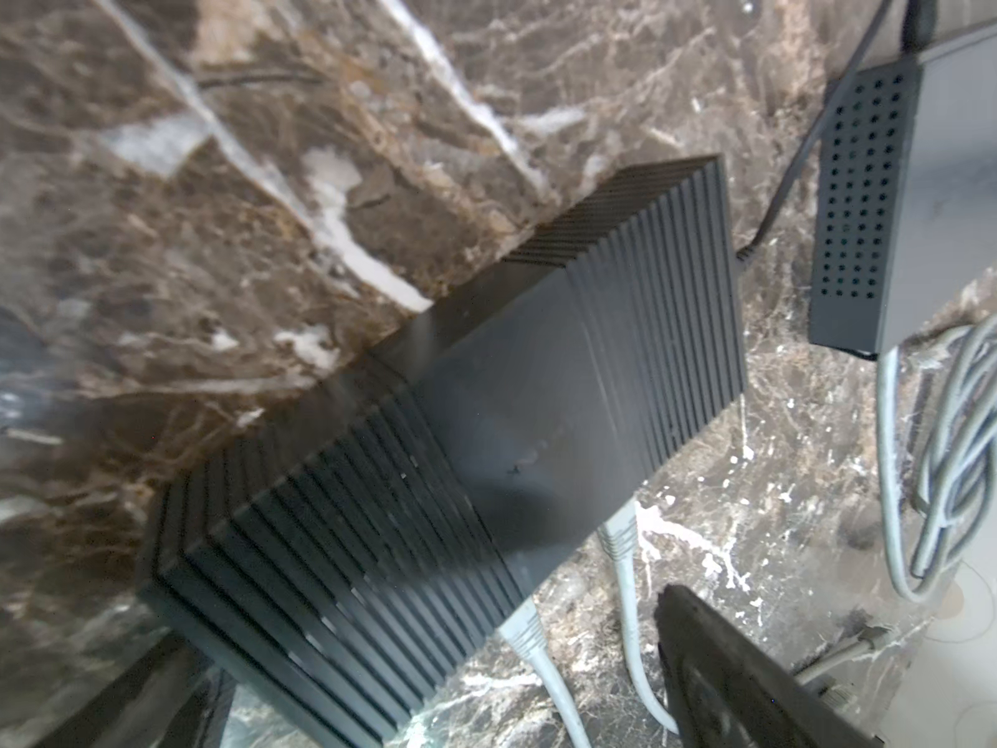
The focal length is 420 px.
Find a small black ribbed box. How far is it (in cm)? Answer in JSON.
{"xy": [502, 415], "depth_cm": 8.6}
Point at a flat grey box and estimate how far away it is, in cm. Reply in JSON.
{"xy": [923, 194], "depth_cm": 15.5}
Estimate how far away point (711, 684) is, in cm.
7.6
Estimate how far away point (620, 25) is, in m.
0.108
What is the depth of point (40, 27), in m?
0.062
